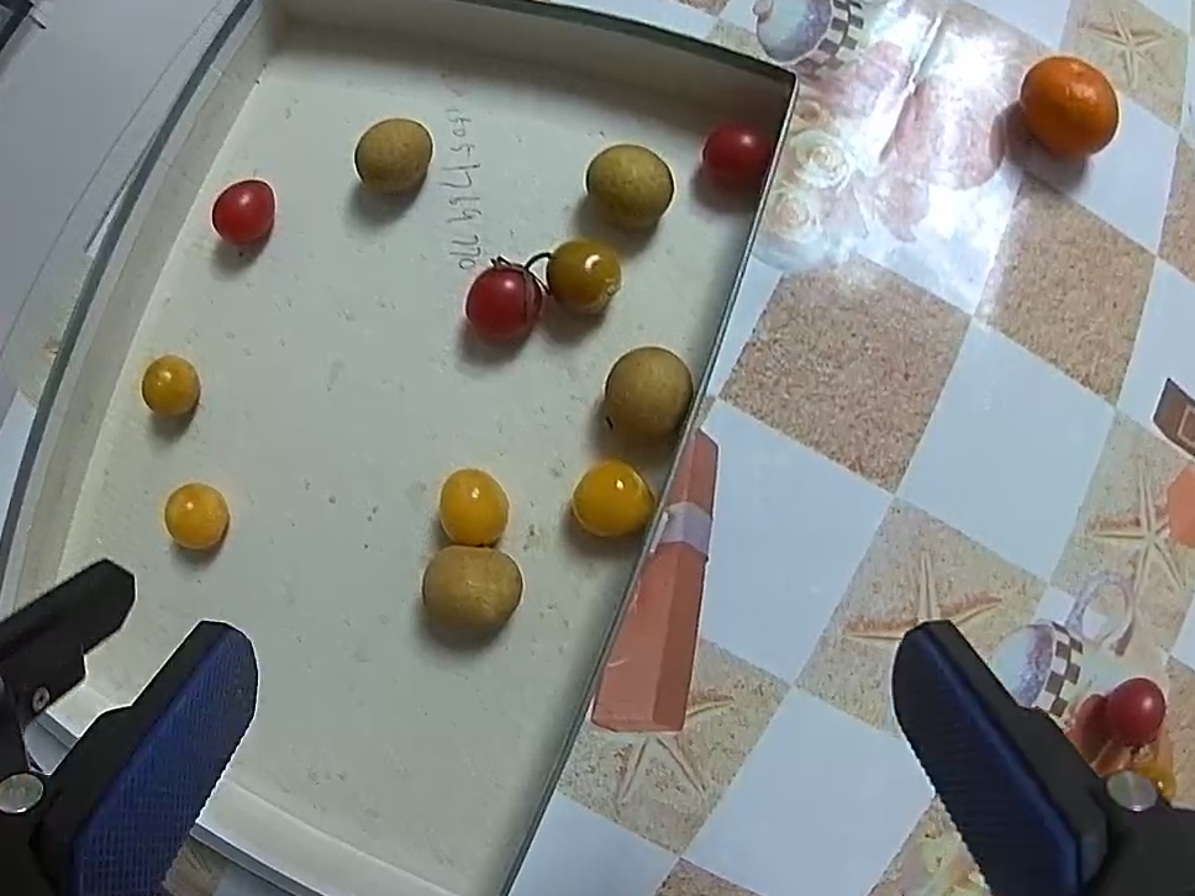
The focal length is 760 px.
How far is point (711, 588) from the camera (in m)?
0.224
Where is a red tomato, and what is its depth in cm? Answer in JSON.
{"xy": [243, 214], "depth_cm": 24.1}
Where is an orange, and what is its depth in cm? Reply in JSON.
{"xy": [1067, 96], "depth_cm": 20.5}
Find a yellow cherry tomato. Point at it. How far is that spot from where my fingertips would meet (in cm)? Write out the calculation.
Where the fingertips would meet: at (577, 621), depth ≈ 12.9 cm
Yellow cherry tomato: at (469, 497), depth ≈ 21.5 cm
Forward = object depth − fingertip depth = 21.5 − 12.9 = 8.6 cm
Right of the fingertips ≈ -3.0 cm
Down from the fingertips ≈ -1.2 cm
Straight-line distance = √(forward² + right² + down²) = √(8.6² + (-3.0)² + (-1.2)²) = 9.2 cm
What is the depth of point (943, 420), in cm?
22.3
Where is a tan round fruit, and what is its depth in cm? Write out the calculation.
Location: (648, 386)
Edges: (649, 347), (649, 439)
Size in pixels = 439 − 347 = 92 px
True size ≈ 2.6 cm
Distance = focal length × true size / size in pixels = 760 × 2.6 / 92 = 21.5 cm
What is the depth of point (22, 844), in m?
0.055
